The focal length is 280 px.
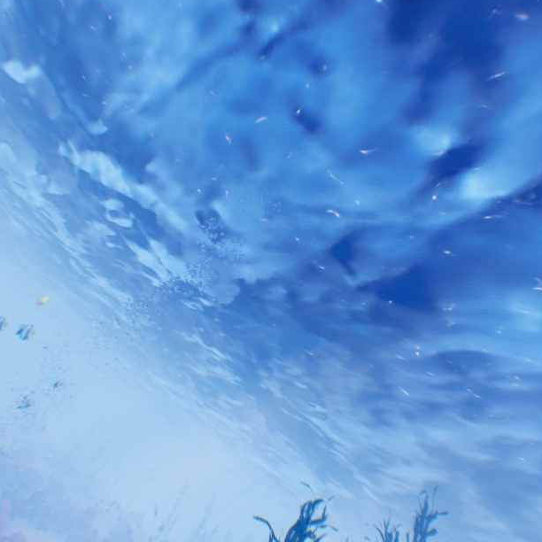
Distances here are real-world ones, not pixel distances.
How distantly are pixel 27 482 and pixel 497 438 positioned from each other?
102 feet

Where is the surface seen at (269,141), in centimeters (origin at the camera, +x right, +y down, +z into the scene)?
(-4, -349, 764)

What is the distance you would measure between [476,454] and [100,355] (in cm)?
5045

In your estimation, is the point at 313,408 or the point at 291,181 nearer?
the point at 291,181

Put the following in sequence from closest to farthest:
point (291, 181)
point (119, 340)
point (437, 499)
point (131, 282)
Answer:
point (291, 181), point (437, 499), point (131, 282), point (119, 340)

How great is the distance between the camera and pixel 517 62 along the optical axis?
4.60 m

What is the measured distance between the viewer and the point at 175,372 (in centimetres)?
2742

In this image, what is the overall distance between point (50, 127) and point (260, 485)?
1893 inches

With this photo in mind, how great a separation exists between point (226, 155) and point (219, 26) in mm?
2991

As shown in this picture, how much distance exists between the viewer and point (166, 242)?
13605 millimetres

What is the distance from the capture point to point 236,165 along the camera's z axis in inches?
342

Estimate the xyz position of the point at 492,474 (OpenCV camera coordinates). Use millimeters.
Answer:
(8819, 8091, 11323)

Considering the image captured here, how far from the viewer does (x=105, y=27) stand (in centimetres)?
814

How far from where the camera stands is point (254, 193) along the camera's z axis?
8.99m

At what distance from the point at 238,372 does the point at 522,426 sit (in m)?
14.2

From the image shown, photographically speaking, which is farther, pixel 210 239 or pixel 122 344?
pixel 122 344

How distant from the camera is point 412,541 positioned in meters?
6.96

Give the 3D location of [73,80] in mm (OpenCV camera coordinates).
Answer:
(-7131, -6866, 10165)

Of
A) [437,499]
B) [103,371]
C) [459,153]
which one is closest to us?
[459,153]

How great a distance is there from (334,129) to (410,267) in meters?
4.11

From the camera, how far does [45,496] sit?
767 inches

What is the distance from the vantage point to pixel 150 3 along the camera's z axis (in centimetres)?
708

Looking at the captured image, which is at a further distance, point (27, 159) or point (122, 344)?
point (122, 344)
